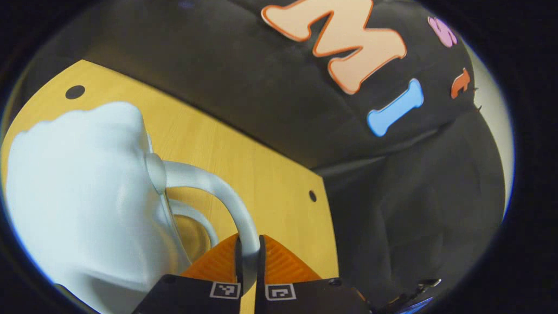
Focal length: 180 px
Give the 3D distance separating the spot at (371, 103) and the spot at (284, 66). No need to be exact.

Roughly 12 inches.

Give the 3D distance separating the spot at (214, 274) and the spot at (379, 106). No need to be exact.

Roughly 25 inches.

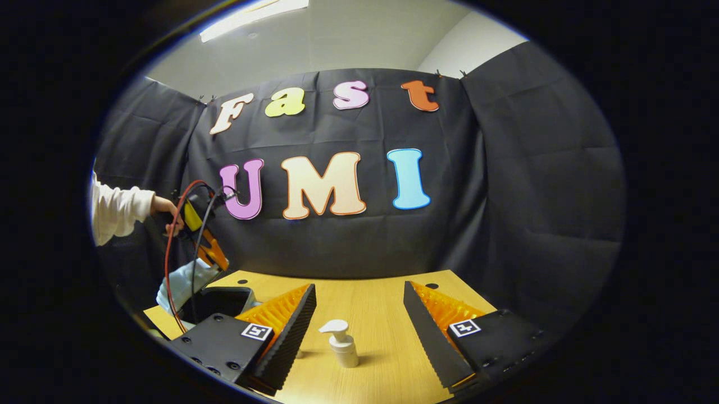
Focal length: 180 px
Give the 3D distance separating the spot at (308, 244) and the spot at (471, 150). No need to be exact.

Roughly 39 inches.

Give the 3D distance separating the spot at (407, 156) and the spot at (450, 125). No need to be exact.

Roughly 15 inches.

